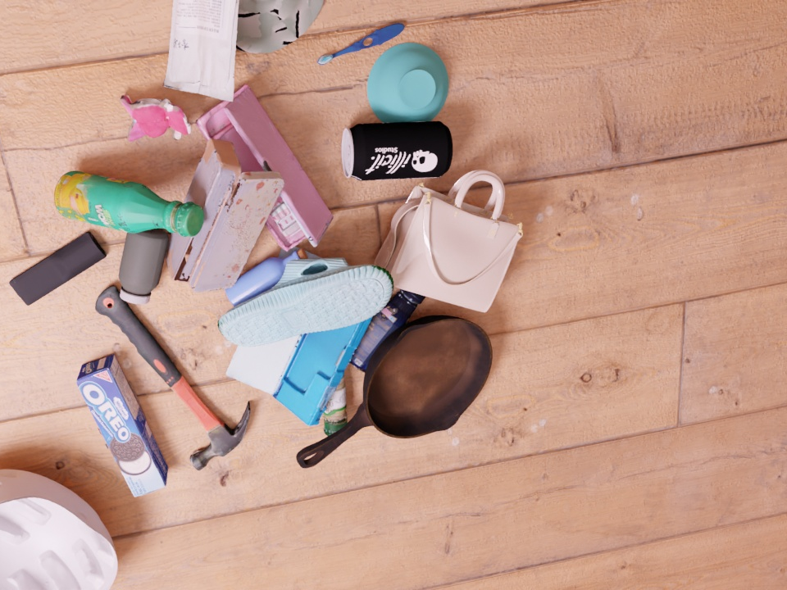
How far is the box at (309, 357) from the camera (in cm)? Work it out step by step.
Edges: (308, 253), (308, 426)
Actual span parallel to the image plane ≈ 26.9 cm
Span in pixels = 426 - 253 = 173 px
Focal length ≈ 750 px
Distance = focal length × actual span / span in pixels = 750 × 26.9 / 173 = 116.6 cm
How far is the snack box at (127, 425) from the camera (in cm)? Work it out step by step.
Edges: (92, 360), (156, 491)
Actual span parallel to the image plane ≈ 22.7 cm
Span in pixels = √((156 - 92)² + (491 - 360)²) = 146 px
Distance = focal length × actual span / span in pixels = 750 × 22.7 / 146 = 116.6 cm
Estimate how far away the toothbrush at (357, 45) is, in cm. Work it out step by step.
Edges: (318, 63), (404, 25)
Actual span parallel to the image plane ≈ 13.2 cm
Span in pixels = √((404 - 318)² + (63 - 25)²) = 94 px
Distance = focal length × actual span / span in pixels = 750 × 13.2 / 94 = 105.3 cm
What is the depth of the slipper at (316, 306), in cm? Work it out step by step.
Edges: (219, 330), (393, 285)
Actual span parallel to the image plane ≈ 26.0 cm
Span in pixels = √((393 - 219)² + (330 - 285)²) = 180 px
Distance = focal length × actual span / span in pixels = 750 × 26.0 / 180 = 108.3 cm
